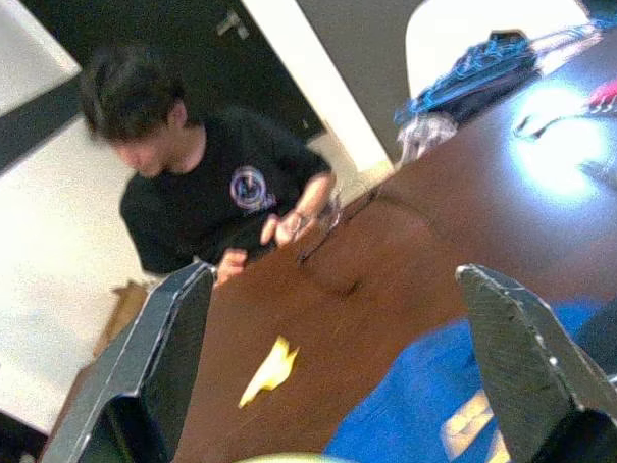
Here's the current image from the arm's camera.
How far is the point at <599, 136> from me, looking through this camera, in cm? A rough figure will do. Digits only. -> 36
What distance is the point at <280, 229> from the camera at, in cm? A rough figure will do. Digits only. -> 81
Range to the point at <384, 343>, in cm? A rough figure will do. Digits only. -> 34
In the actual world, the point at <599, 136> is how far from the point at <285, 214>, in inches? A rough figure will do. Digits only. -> 25
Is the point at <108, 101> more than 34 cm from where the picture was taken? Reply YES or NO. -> YES
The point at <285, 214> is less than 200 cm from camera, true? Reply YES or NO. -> YES
